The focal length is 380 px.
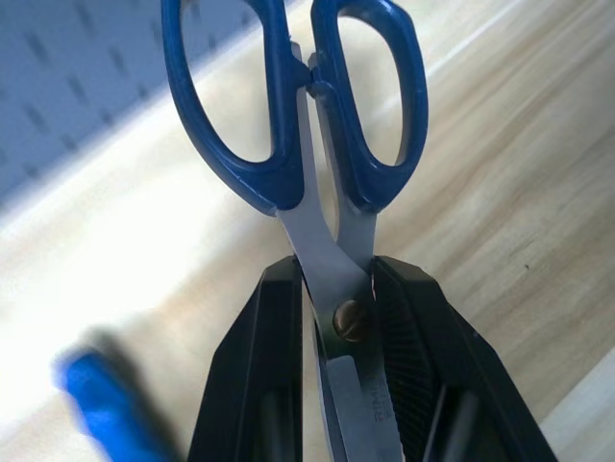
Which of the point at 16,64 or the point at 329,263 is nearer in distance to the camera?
the point at 329,263

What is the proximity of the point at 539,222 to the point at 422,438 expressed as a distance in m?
0.13

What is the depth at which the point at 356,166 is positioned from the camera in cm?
9.7

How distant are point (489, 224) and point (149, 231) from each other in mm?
159

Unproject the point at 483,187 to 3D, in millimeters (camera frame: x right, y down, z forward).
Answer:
(80, -21, 170)

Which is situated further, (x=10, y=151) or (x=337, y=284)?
(x=10, y=151)

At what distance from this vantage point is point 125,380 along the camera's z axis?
6.42 inches

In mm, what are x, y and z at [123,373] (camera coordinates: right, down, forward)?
(-81, 62, 164)

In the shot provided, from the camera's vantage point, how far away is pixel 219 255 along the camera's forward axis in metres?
0.18

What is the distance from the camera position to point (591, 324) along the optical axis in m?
0.14

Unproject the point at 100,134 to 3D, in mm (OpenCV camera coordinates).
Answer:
(-113, -54, 204)

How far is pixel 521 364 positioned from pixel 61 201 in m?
0.23

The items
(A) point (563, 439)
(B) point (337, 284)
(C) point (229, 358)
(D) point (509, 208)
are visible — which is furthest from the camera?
(D) point (509, 208)

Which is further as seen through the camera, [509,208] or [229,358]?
[509,208]

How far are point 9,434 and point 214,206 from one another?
134 mm

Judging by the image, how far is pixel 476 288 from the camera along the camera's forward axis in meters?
0.16

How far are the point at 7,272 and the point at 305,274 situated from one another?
0.18 m

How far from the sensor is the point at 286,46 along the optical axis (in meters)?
0.10

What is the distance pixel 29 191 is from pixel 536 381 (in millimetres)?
258

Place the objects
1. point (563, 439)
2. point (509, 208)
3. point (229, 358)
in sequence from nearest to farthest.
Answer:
point (229, 358)
point (563, 439)
point (509, 208)

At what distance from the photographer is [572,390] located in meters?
0.14

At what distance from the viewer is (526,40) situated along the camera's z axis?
19.4cm

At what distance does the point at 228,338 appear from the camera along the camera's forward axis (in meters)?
0.07
